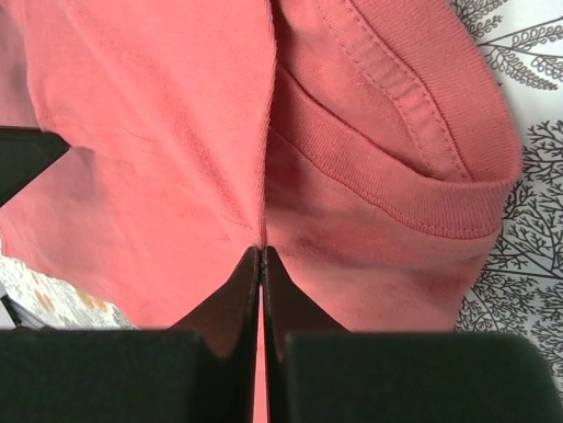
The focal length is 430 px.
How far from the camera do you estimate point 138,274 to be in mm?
308

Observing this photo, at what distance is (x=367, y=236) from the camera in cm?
15.1

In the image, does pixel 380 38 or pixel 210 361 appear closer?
pixel 210 361

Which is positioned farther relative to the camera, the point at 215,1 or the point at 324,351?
the point at 215,1

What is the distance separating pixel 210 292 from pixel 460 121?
6.97 inches

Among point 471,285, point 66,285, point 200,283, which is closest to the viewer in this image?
point 471,285

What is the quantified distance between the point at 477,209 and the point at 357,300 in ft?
0.229

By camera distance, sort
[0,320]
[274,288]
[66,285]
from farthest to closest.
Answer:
[0,320] > [66,285] > [274,288]

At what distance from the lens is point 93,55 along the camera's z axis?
0.669ft

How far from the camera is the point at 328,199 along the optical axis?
0.155 m

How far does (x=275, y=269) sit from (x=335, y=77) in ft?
0.196

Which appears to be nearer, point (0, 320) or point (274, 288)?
point (274, 288)

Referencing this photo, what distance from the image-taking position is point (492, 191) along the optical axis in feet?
0.366

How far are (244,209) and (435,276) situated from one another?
73 millimetres

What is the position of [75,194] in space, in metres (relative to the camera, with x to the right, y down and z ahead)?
(-0.158, -0.013, 0.323)

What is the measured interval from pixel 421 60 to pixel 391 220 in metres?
0.050

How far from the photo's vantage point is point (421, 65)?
0.368 ft

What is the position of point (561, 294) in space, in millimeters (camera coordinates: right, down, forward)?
(78, 23, 122)

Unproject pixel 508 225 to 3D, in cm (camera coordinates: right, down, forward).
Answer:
(6.4, 0.4, 12.3)

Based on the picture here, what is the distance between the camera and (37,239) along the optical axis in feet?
1.390

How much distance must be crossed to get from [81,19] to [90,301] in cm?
31.9

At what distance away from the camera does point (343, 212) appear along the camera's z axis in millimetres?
153

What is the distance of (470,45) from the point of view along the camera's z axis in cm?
10.5
